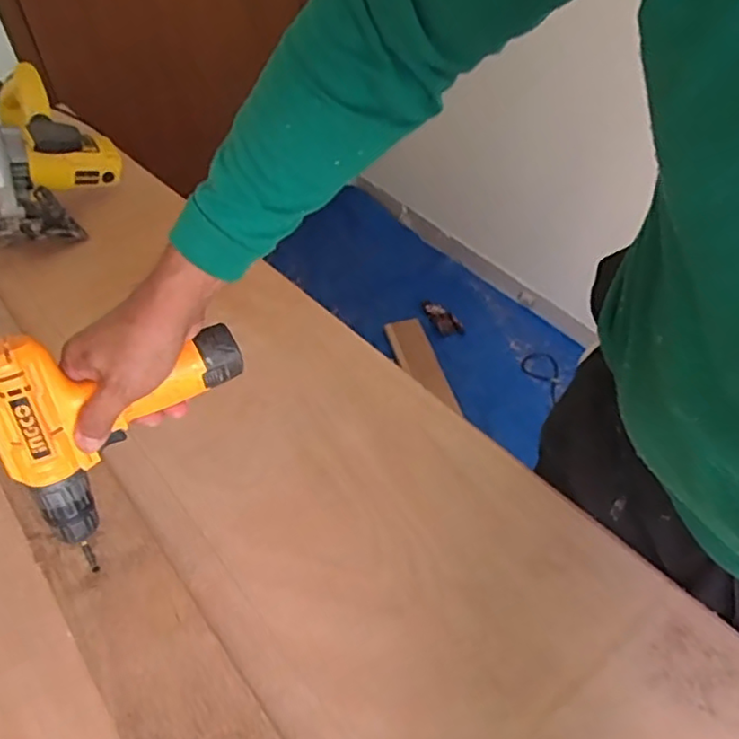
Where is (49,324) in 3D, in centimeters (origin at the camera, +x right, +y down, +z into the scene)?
(-46.1, -6.5, 84.7)

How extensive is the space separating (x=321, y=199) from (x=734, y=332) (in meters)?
0.284

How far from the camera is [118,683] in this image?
465 mm

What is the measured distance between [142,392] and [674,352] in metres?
0.358

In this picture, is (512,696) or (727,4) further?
(512,696)

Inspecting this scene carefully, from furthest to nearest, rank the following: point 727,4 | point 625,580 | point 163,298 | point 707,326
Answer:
1. point 625,580
2. point 163,298
3. point 707,326
4. point 727,4

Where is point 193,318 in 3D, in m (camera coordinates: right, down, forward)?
(-0.138, -0.039, 0.466)

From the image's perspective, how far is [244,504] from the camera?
60.9cm

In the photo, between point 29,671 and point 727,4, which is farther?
point 29,671

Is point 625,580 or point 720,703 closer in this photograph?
point 720,703

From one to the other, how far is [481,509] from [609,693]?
18.5 centimetres

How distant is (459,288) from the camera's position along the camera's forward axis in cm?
193.3

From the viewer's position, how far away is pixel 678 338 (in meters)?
0.320

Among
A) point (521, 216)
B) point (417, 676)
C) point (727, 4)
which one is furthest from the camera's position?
point (521, 216)

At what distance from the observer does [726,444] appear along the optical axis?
299 millimetres

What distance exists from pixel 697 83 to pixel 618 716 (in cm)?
44.4

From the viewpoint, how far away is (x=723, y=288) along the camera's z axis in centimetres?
26.7

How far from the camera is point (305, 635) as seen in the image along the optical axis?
51.0 centimetres

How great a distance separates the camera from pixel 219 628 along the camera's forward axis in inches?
20.13

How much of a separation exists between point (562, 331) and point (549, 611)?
1327mm

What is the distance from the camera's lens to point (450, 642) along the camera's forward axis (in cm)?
50.8

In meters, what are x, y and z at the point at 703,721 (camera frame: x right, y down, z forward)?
(0.254, 0.269, 0.466)

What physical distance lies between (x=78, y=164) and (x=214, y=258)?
677 millimetres
